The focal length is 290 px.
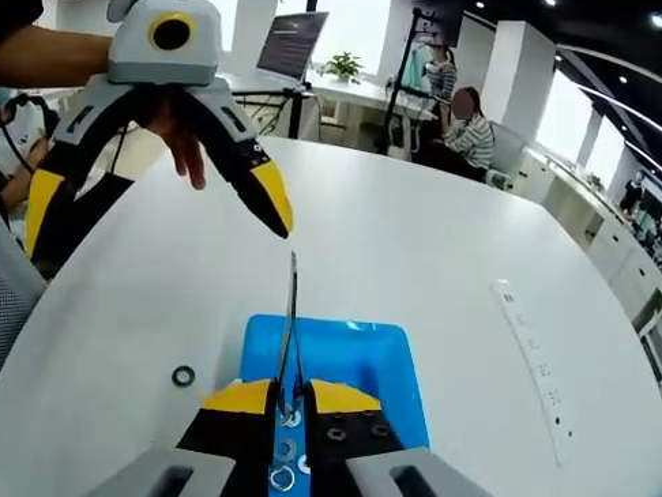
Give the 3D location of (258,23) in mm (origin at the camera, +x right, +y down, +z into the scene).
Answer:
(-881, -3133, 3002)

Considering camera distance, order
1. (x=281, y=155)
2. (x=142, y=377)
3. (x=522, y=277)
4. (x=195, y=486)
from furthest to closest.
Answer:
(x=281, y=155) → (x=522, y=277) → (x=142, y=377) → (x=195, y=486)

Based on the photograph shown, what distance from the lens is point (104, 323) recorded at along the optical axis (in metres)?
0.199

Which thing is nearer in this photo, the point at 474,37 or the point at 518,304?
the point at 518,304

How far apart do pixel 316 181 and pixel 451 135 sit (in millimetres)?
1857

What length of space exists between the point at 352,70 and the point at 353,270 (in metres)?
2.933

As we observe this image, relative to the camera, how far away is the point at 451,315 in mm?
321

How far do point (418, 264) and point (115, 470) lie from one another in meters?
0.404

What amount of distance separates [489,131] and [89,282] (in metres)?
2.314

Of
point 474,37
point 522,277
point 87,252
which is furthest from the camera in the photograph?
point 474,37

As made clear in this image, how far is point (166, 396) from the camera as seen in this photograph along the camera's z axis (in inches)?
6.81

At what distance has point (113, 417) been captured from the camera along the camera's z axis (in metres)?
0.142

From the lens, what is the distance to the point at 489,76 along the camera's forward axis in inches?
125.21

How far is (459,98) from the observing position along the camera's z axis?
1.758 metres

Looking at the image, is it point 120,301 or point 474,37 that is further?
point 474,37

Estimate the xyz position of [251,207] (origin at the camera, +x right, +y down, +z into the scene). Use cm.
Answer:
(-5.1, -2.7, 17.9)

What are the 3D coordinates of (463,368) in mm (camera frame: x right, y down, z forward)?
(143, 123, 262)

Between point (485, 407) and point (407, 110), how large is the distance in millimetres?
2086

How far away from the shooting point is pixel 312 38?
2.092ft

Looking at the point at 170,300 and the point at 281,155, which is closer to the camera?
the point at 170,300

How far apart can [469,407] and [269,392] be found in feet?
0.754

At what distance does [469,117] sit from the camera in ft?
5.824

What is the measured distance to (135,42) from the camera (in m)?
0.108
